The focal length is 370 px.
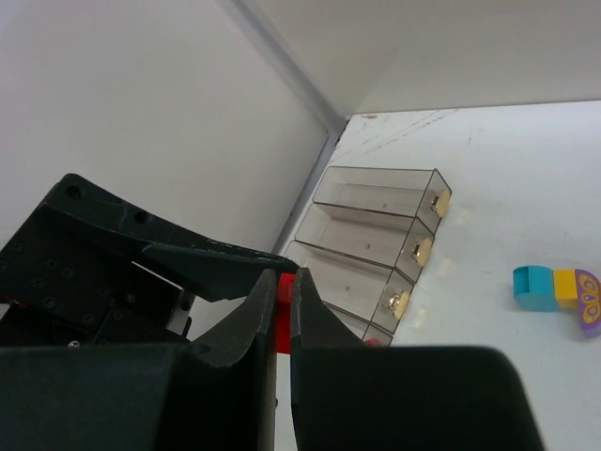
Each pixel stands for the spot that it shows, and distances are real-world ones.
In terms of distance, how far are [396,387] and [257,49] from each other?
32.53 inches

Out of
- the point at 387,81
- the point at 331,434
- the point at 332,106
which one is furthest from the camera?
the point at 332,106

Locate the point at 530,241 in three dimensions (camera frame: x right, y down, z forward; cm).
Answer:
(28.7, 1.7, 46.3)

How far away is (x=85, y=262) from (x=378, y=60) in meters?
0.596

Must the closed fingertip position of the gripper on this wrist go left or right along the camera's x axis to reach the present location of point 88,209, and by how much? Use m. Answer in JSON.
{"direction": "left", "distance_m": 0.095}

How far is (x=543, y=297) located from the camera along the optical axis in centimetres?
38.2

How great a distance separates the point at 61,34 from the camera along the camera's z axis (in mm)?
537

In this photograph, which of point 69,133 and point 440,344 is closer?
point 440,344

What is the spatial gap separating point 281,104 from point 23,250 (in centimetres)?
72.2

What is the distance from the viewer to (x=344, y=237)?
671 mm

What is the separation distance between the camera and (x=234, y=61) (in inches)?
28.67

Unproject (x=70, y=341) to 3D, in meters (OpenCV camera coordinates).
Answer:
(-0.111, 0.054, 0.176)

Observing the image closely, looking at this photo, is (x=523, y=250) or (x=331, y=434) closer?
(x=331, y=434)

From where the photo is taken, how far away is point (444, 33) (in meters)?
0.517

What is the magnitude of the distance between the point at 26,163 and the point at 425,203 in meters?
0.580

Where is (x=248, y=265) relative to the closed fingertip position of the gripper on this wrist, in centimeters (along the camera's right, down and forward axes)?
(-2.0, -0.2, 2.2)

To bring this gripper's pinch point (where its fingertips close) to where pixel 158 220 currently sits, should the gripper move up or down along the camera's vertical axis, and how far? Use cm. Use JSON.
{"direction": "up", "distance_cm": 2.3}

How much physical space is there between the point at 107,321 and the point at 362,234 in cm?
51.1

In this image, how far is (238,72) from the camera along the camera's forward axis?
0.738 metres

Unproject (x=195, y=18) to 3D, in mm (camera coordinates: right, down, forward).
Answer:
(-192, -379, 663)

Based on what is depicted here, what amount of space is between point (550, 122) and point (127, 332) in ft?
1.922

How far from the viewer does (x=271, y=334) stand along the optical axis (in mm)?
84

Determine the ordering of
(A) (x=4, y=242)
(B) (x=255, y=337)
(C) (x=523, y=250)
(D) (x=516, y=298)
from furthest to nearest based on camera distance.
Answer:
(A) (x=4, y=242), (C) (x=523, y=250), (D) (x=516, y=298), (B) (x=255, y=337)

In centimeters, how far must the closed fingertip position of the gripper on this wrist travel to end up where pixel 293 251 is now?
56.2

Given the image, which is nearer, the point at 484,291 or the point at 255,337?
the point at 255,337

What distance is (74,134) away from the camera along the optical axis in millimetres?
569

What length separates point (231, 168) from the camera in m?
0.765
